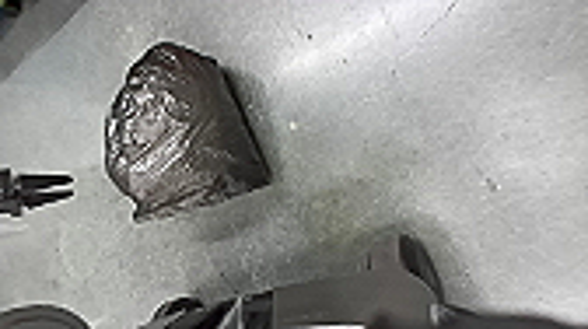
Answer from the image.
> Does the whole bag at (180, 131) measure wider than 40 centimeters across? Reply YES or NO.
NO
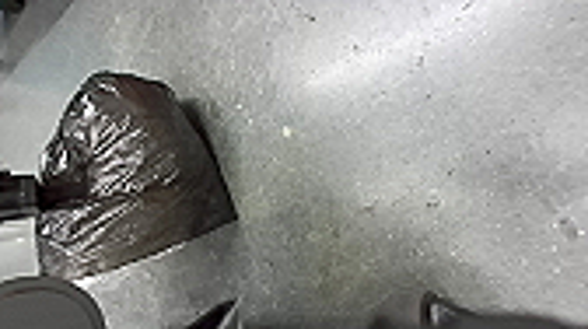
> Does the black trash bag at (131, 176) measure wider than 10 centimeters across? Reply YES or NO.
YES
